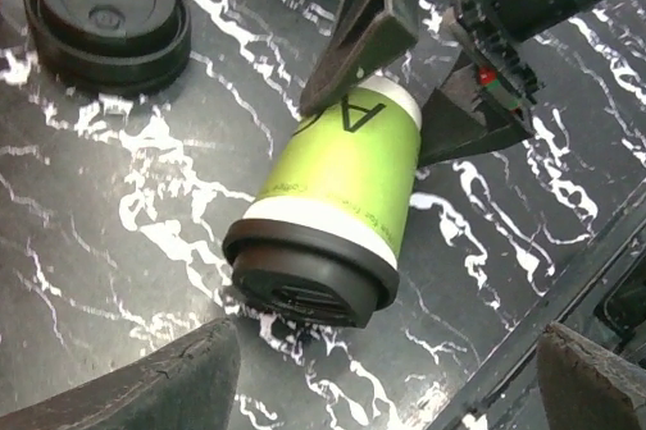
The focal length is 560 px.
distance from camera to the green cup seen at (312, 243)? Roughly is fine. The green cup seen at (312, 243) has a depth from the camera of 23 cm.
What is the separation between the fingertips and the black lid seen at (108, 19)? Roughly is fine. Straight-line range from the fingertips to the black lid seen at (108, 19): 27 cm.
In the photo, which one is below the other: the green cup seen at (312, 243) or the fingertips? In the photo, the fingertips are below the green cup seen at (312, 243).
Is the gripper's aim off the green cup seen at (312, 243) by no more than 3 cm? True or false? false
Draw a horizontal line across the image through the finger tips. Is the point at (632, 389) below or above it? In the image, the point at (632, 389) is below the finger tips.
